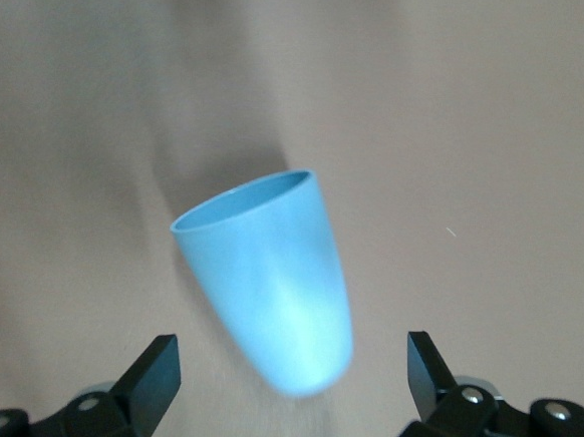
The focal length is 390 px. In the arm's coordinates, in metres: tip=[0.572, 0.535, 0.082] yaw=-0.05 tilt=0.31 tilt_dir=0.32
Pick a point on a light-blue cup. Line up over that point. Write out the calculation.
Light-blue cup: pixel (258, 247)
Going straight down, the gripper lands at: (284, 325)
Error right in the image ≈ -0.013 m
Error up in the image ≈ 0.038 m
Image right, in the arm's axes = (cos(yaw), sin(yaw)) = (cos(-0.05), sin(-0.05)) = (0.999, -0.050)
Image up, in the arm's axes = (-sin(yaw), cos(yaw)) = (0.050, 0.999)
Move = error right × image right + error up × image up = -0.013 × (0.999, -0.050) + 0.038 × (0.050, 0.999) = (-0.011, 0.039) m
New position = tip + move = (0.572, 0.535) + (-0.011, 0.039) = (0.561, 0.574) m
Length of the move = √((-0.011)² + 0.039²) = 0.041 m
Lined up to begin with (within 0.02 m)? 0.041 ≥ 0.02, so no
